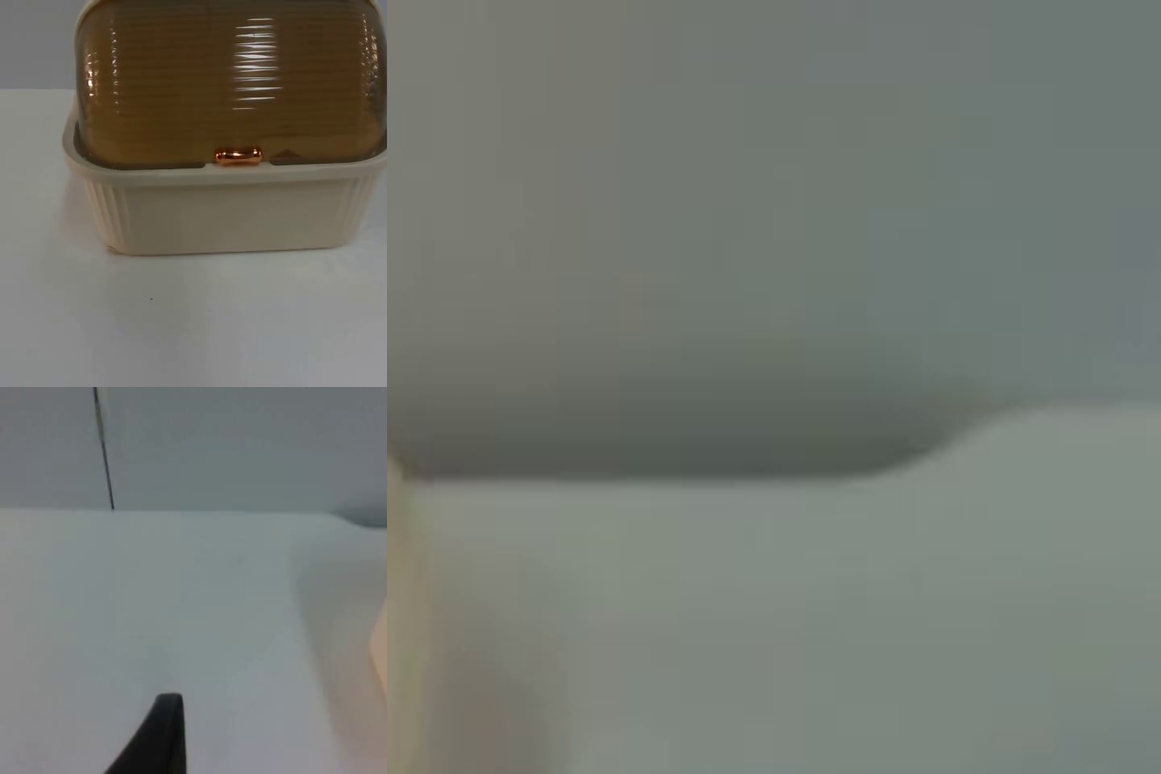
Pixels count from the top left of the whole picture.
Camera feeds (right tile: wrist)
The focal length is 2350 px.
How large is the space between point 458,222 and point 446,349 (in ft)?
0.16

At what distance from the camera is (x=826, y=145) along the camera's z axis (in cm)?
59.3

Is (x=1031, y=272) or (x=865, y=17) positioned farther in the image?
(x=1031, y=272)

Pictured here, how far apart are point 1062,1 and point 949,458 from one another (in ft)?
0.45

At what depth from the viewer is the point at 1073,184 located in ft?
1.95

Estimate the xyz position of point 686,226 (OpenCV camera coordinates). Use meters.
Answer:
(-0.022, -0.041, 0.618)

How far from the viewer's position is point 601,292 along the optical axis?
2.091 feet

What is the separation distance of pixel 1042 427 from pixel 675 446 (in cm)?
10.7

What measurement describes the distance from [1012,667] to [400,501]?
0.19 meters

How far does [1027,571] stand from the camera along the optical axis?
604mm

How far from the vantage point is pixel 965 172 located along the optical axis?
596 mm

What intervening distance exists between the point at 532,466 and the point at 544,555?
0.07 metres

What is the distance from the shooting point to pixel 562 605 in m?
0.61

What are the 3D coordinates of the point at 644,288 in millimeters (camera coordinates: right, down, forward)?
(-34, -26, 635)

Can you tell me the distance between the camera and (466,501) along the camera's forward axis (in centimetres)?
64.6

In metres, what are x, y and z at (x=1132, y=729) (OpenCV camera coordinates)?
(0.086, 0.082, 0.561)

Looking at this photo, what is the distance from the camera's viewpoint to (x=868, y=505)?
2.066 ft

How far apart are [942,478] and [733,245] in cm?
8.3

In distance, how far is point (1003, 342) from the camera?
0.64 metres
